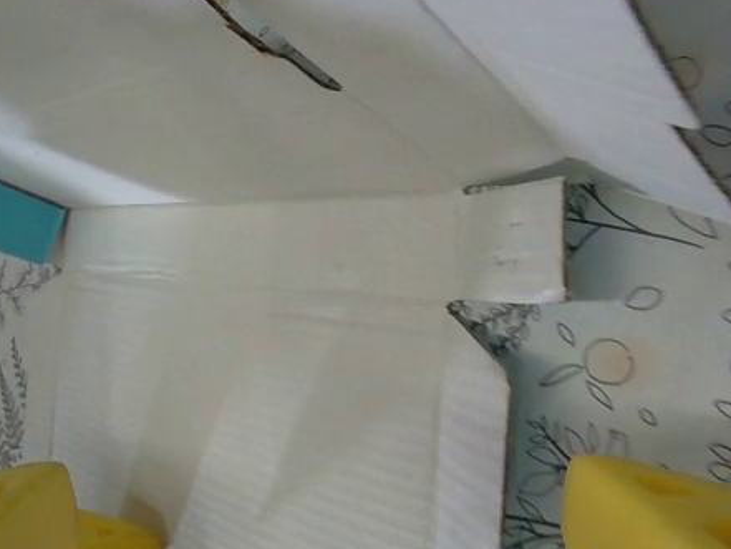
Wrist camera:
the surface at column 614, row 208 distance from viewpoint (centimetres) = 13
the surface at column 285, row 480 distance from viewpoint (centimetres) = 18
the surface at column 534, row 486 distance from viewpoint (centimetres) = 14
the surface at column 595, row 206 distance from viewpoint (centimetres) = 13
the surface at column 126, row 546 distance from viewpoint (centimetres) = 21
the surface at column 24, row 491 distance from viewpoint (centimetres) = 8
